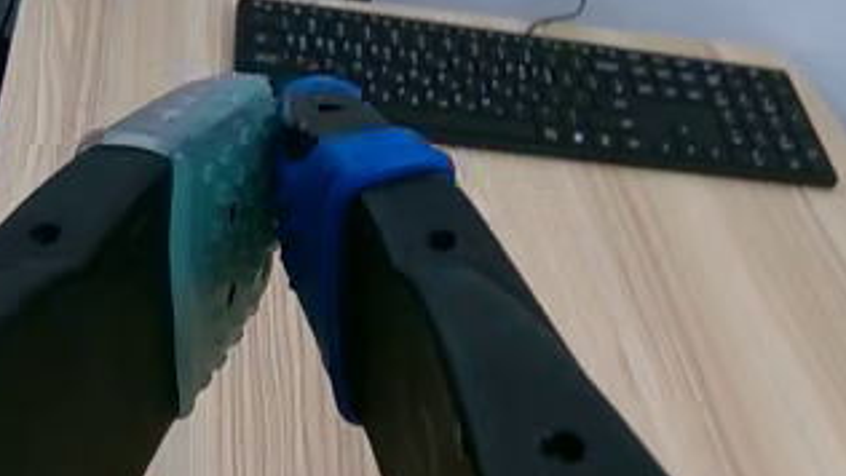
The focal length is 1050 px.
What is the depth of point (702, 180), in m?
0.69
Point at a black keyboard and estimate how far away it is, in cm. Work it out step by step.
Position in the image: (536, 89)
Opposite edges: (238, 51), (818, 136)
Span in pixels = sqrt((818 - 238)**2 + (136 - 51)**2) = 586 px
Real span ~ 40.5 cm
Distance = focal length * real span / span in pixels = 1050 * 40.5 / 586 = 72.6 cm
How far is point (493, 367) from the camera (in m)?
0.07
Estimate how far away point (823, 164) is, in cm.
71.2
